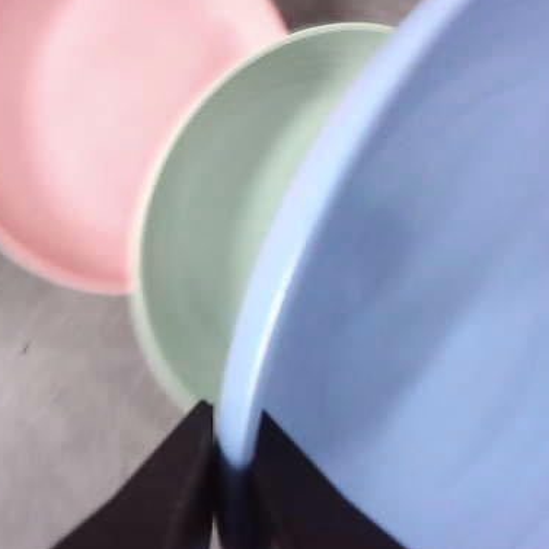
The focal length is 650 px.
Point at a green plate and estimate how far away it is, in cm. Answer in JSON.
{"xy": [236, 150], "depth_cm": 28.9}
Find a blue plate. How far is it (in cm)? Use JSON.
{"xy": [456, 331], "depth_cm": 18.0}
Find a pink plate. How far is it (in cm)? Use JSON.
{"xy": [85, 41], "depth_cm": 37.0}
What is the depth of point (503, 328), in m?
0.187
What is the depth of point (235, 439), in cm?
9.6
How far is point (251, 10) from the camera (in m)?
0.351
